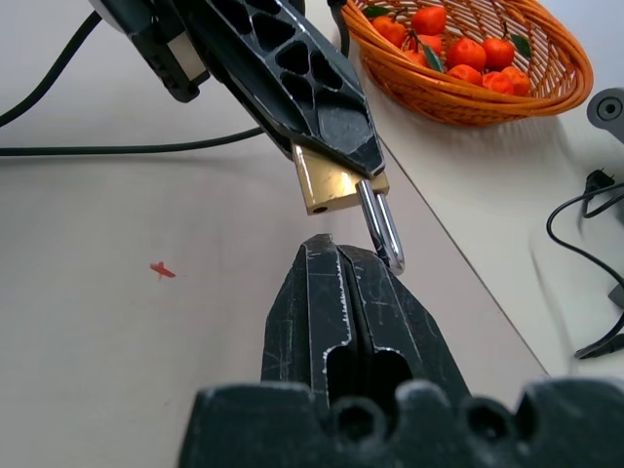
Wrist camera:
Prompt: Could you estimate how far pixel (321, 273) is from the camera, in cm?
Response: 7.5

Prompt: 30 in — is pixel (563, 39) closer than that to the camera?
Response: yes

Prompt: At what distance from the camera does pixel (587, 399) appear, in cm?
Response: 4.6

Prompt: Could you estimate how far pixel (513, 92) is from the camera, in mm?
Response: 371

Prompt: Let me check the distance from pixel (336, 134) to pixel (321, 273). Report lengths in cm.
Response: 4.1

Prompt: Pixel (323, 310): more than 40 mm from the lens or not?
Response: yes

